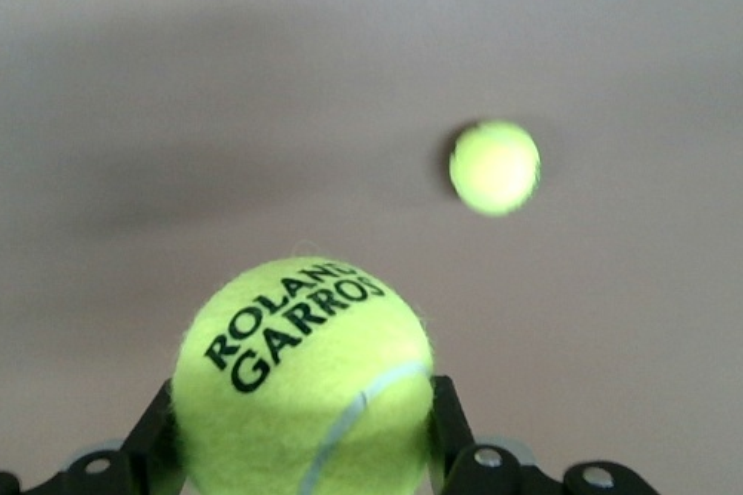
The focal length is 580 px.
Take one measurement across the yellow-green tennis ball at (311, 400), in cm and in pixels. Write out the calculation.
Actual span: about 6.0 cm
Edge pixels: (172, 400), (432, 400)
Span in pixels = 432 - 172 = 260 px
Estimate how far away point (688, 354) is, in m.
0.556
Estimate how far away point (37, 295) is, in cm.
48.7
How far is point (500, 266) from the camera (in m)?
0.507
